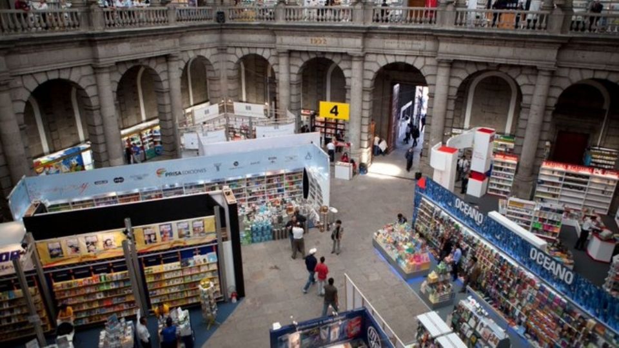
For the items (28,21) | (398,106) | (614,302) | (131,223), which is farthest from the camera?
(398,106)

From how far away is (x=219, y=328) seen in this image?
45.9 feet

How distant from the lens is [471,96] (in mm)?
25359

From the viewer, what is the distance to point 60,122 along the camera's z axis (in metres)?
23.3

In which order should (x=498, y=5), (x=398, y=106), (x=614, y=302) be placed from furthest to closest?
(x=398, y=106) → (x=498, y=5) → (x=614, y=302)

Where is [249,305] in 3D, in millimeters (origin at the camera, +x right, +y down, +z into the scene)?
(-2021, 4419, 15008)

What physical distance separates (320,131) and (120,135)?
12901mm

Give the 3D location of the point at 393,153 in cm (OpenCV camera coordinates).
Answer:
(553, -133, 2941)

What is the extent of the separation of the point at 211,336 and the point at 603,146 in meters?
21.3

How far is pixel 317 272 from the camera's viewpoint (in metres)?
15.3

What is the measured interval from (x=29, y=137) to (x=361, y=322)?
62.1 feet

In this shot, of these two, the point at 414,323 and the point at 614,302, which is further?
the point at 414,323

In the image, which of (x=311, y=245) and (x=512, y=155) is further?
(x=512, y=155)

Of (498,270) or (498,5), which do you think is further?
(498,5)

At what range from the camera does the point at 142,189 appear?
17734mm

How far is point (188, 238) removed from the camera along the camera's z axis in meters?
14.0

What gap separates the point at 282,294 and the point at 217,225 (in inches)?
142

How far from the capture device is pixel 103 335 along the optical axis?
12.2 metres

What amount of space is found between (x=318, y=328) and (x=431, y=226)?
27.4ft

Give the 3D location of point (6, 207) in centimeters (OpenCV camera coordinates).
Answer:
(-1252, 140, 1852)

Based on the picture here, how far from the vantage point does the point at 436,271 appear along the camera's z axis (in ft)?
49.5

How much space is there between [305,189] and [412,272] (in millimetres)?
6811

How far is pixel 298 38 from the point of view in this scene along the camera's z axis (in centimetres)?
2466
